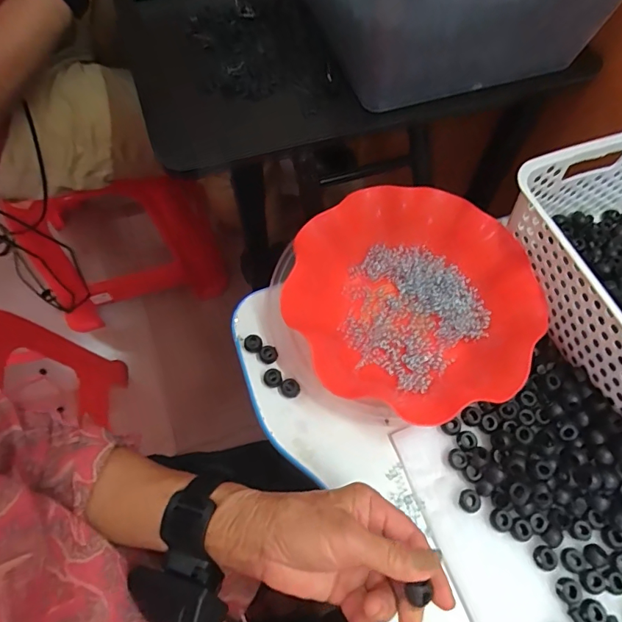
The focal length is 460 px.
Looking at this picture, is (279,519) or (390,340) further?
(390,340)

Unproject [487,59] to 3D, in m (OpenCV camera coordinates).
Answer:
(0.174, -0.249, 0.442)

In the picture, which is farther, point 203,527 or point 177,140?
point 177,140

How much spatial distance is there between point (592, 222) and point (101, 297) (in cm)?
100.5

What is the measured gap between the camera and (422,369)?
43.1 cm

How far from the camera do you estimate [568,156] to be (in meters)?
0.420

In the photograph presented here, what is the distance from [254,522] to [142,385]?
1.065 meters

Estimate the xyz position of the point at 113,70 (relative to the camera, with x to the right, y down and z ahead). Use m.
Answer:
(-0.312, -0.380, 0.723)

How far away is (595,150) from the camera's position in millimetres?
425

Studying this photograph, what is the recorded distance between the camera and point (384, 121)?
0.460m

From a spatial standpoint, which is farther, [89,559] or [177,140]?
[177,140]

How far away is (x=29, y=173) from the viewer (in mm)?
704

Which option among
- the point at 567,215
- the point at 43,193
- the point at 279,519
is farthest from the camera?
the point at 43,193

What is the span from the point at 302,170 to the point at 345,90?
169mm

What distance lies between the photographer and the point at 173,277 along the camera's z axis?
1084 millimetres

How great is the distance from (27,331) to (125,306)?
464 millimetres

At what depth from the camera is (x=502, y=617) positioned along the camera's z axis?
0.357 metres

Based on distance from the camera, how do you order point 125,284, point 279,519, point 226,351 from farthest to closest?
point 226,351, point 125,284, point 279,519

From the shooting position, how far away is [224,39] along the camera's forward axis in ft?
1.603

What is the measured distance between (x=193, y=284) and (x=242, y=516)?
956 mm

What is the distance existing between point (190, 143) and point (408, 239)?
23.9 centimetres

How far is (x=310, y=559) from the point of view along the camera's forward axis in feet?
0.968

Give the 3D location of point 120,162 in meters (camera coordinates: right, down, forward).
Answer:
(-0.299, -0.235, 0.723)
